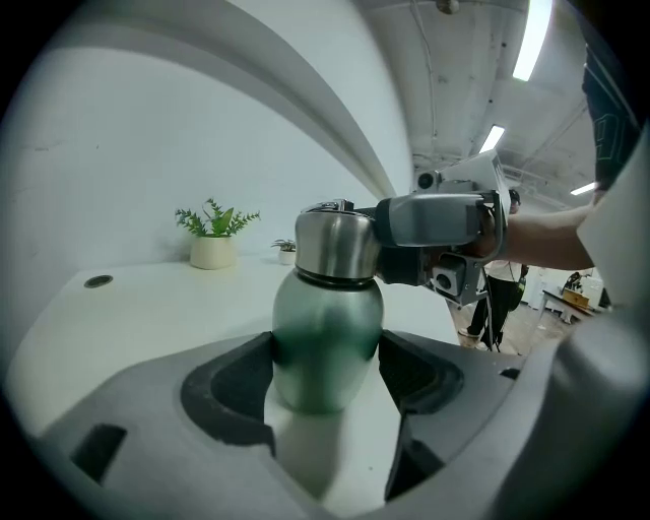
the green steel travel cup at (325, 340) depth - 7 cm
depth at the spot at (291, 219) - 68 cm
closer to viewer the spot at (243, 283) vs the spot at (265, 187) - the spot at (243, 283)
